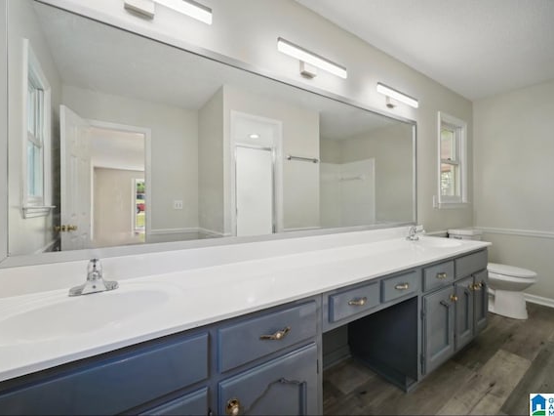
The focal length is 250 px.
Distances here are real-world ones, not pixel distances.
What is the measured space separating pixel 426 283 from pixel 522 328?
5.31 ft

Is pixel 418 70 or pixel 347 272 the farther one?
pixel 418 70

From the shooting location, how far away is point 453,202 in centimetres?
284

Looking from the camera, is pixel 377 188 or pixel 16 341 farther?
pixel 377 188

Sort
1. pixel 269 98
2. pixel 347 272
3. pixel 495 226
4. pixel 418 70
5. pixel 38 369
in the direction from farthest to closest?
pixel 495 226 → pixel 418 70 → pixel 269 98 → pixel 347 272 → pixel 38 369

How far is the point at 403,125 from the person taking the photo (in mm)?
2347

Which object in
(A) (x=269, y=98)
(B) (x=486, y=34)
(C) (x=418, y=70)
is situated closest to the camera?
(A) (x=269, y=98)

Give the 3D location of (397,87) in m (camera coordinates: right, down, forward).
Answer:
(1.08, -1.08, 2.26)

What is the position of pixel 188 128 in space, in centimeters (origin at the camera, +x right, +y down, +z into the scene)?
(-44, -39, 124)

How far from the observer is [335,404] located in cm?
144

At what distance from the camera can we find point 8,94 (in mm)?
868

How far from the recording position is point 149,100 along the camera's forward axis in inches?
45.2

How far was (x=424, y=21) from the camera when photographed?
71.1 inches

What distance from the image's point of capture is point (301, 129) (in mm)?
1681

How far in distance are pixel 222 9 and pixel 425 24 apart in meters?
1.50

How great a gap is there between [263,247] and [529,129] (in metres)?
3.34

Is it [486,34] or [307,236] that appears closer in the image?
[307,236]

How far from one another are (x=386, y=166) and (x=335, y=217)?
0.82 m

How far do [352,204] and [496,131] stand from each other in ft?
8.10

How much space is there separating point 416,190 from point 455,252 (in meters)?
0.89

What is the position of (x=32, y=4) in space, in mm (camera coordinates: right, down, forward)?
(-903, -751, 925)

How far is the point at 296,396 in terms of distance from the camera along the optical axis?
96cm

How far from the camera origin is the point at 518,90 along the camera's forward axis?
9.34ft
